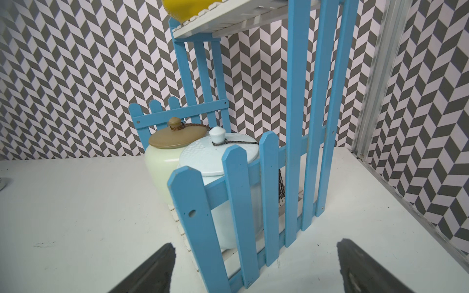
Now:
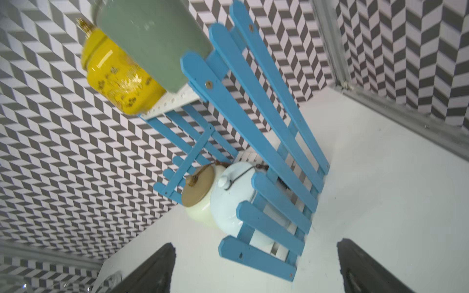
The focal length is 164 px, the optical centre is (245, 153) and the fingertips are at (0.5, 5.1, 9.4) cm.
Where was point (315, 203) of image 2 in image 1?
[293, 236]
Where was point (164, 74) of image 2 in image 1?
out of view
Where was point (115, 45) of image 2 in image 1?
out of view
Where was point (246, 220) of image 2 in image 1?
[228, 175]
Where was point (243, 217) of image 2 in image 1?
[229, 167]
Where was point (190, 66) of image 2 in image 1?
out of view
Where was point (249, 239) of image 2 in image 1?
[214, 206]
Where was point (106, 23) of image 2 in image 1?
out of view
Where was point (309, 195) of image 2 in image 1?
[295, 222]
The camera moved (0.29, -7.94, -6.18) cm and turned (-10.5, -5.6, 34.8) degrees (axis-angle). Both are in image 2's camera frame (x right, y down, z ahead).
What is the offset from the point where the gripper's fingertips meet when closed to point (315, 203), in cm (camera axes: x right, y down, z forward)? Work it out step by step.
In image 1: (293, 236)
Lens distortion: small
Without the rotation = (293, 236) rotated by (10.5, 5.6, -34.8) degrees = (337, 160)
Shift in y = 160 − 203 = -43 px
Pixels from centre = 160 − 153 = 7 px
Depth = (focal length × move down − pixels from centre × move ahead) / shift = (164 × (-7.94) − 7 × (-6.18)) / (-43) = (-1302.16 − (-43.26)) / (-43) = -1258.9 / (-43) = 29.3 cm
Right of the camera ≈ 12.4 cm
Down from the camera ≈ 8.3 cm
Offset = (right, down, depth) − fingertips = (12.4, 8.3, 29.3) − (0.5, 5.1, 9.4) = (11.9, 3.2, 19.9) cm
Would the fingertips close on that exact spot? no
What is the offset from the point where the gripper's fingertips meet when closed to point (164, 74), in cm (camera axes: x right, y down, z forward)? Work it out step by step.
In image 1: out of view, so can't triangulate
Depth ≈ 17.6 cm
Right of the camera ≈ -8.8 cm
Down from the camera ≈ -7.9 cm
Offset = (right, down, depth) − fingertips = (-8.8, -7.9, 17.6) − (0.5, 5.1, 9.4) = (-9.3, -13.0, 8.2) cm
Would the fingertips close on that exact spot? no
